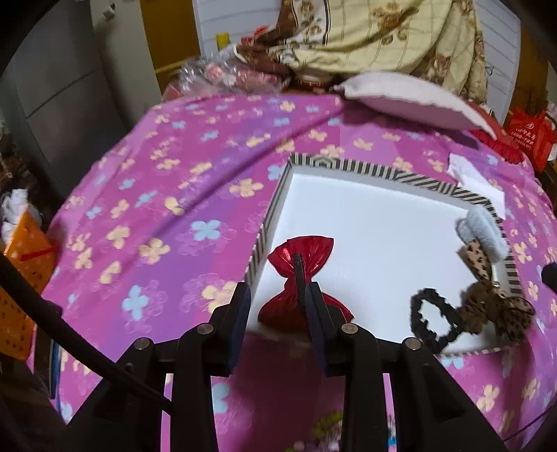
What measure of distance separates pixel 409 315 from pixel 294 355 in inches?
4.65

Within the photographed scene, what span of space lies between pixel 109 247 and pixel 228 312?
26.2 cm

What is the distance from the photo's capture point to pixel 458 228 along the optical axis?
8.76 inches

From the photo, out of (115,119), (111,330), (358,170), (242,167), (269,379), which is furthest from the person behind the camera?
(115,119)

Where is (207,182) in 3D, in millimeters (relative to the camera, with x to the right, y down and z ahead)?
(-100, -71, 282)

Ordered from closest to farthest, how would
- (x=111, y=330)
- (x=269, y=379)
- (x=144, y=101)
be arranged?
(x=269, y=379) → (x=111, y=330) → (x=144, y=101)

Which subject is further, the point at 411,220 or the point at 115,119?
the point at 115,119

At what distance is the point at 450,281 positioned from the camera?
7.28 inches

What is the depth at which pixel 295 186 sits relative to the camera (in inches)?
11.13

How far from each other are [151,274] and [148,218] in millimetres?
85

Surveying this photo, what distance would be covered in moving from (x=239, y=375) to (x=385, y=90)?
508 mm

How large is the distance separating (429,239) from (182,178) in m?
0.37

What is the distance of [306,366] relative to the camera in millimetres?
158

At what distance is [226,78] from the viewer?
25.65 inches

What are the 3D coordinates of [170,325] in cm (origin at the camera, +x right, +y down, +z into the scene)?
(-11.0, 9.4, 18.2)

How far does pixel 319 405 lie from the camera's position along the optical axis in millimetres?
135

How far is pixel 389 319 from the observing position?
0.567 ft

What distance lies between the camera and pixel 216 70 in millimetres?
631

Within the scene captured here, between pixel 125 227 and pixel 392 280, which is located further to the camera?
pixel 125 227

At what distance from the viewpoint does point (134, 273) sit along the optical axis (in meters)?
0.22

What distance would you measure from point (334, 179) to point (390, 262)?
0.14 meters

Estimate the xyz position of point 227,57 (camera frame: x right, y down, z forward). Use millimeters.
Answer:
(-199, -684, 603)

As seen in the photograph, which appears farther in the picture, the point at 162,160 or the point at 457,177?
the point at 162,160
